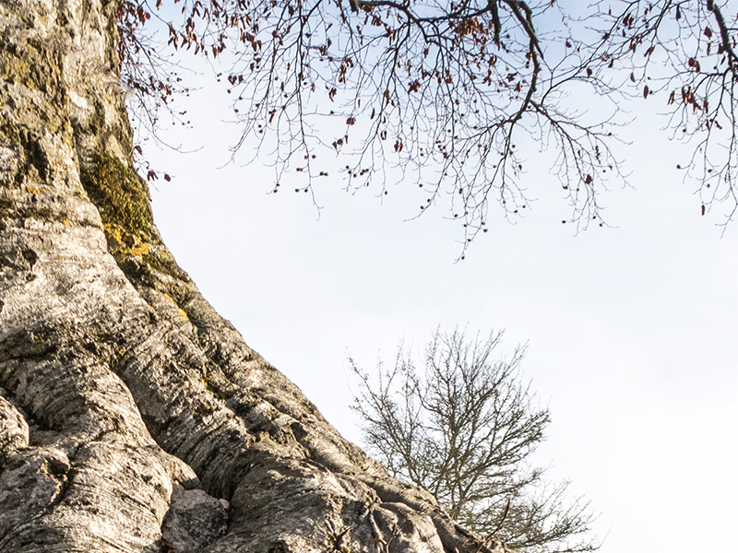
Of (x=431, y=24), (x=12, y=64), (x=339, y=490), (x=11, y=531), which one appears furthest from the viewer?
(x=431, y=24)

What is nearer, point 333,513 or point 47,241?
point 333,513

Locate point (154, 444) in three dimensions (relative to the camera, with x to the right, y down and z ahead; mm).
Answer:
(-637, 501, 2775)

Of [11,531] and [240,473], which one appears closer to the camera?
[11,531]

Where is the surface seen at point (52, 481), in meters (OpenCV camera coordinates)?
(-0.81, 0.53, 2.34)

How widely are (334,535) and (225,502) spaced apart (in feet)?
1.36

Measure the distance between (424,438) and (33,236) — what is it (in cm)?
1313

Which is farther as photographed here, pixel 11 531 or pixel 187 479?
pixel 187 479

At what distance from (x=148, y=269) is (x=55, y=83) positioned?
88 cm

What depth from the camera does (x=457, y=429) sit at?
1579cm

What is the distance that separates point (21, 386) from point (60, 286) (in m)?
0.39

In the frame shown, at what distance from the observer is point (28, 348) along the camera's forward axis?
2898 millimetres

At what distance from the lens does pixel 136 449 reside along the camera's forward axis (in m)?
2.64

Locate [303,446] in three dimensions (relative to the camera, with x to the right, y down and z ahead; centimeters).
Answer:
(-21, 53, 300)

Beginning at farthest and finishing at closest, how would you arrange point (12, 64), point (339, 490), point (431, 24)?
point (431, 24) > point (12, 64) > point (339, 490)

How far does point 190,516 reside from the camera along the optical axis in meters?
2.63

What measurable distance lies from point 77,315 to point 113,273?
10.8 inches

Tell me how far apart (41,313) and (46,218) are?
40cm

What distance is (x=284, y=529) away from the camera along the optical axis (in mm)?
2483

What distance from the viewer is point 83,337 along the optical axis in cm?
300

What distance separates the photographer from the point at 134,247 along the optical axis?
3.60m

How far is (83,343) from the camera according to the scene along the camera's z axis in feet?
9.78

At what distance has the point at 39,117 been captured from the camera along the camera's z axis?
11.5ft
